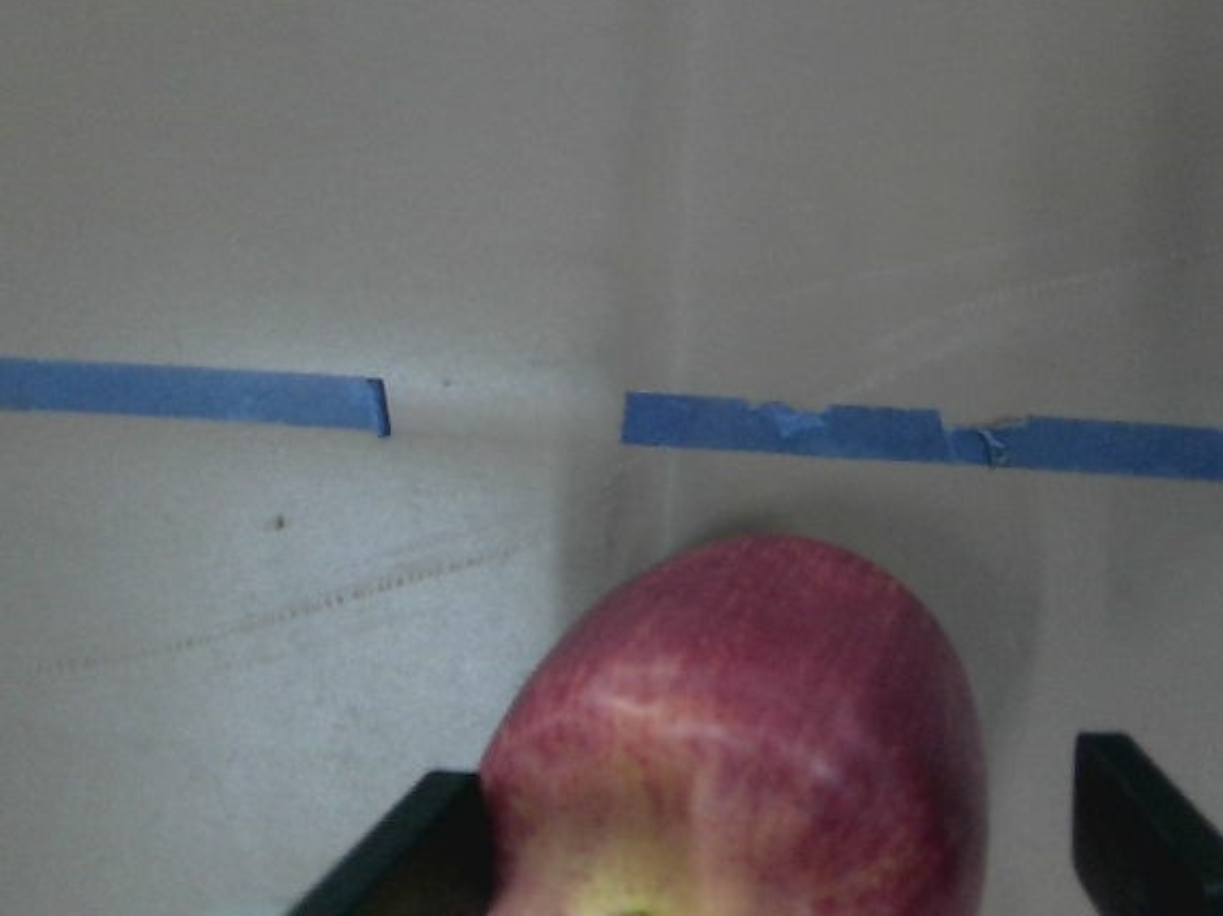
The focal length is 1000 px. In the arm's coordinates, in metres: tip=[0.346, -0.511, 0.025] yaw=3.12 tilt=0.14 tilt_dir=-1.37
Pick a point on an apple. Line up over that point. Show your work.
Apple: pixel (745, 739)
Where the gripper would land: (764, 760)
Offset right in the picture ≈ -0.003 m
Offset up in the picture ≈ 0.010 m
Picture right, in the arm's axes = (cos(yaw), sin(yaw)) = (cos(3.12), sin(3.12)) = (-1.000, 0.022)
Picture up, in the arm's axes = (-sin(yaw), cos(yaw)) = (-0.022, -1.000)
Move = offset right × picture right + offset up × picture up = -0.003 × (-1.000, 0.022) + 0.010 × (-0.022, -1.000) = (0.003, -0.010) m
Goal = tip + move = (0.346, -0.511) + (0.003, -0.010) = (0.349, -0.521) m
Length of the move = √(0.003² + (-0.010)²) = 0.010 m
Lined up to begin with (within 0.02 m)? 0.010 < 0.02, so yes
